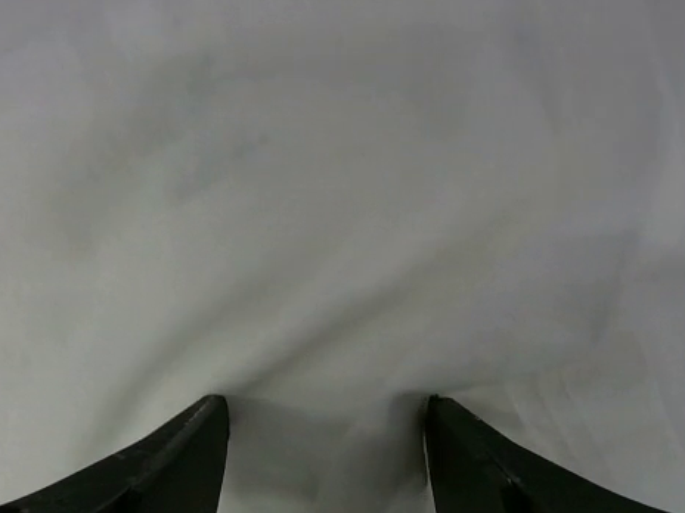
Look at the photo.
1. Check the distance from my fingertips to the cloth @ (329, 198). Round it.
Approximately 5 cm.
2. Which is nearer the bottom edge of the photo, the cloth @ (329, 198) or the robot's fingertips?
The robot's fingertips.
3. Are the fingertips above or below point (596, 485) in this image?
Above.
